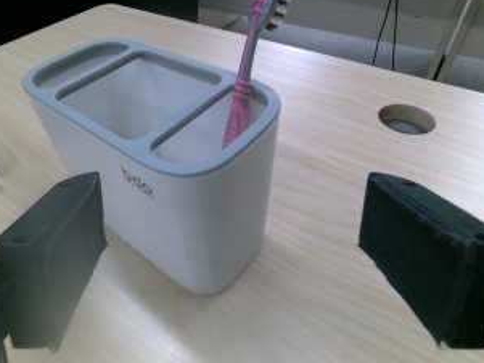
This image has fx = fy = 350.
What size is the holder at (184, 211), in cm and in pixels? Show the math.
True size: about 14.0 cm
Edge pixels: (46, 127), (268, 200)
Apparent size = sqrt((268 - 46)^2 + (200 - 127)^2) = 234 px
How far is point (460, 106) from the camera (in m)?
0.34
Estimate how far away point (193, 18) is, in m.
1.54
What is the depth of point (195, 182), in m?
0.14
